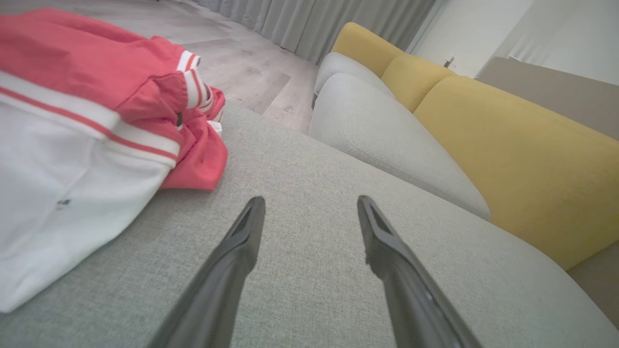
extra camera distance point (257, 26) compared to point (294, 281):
3.007 meters
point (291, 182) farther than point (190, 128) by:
0.066 meters
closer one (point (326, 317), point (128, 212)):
point (128, 212)
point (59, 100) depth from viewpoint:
0.125 meters
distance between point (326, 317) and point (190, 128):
0.185 meters
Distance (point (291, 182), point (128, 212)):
0.154 meters
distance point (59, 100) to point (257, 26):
3.771 meters
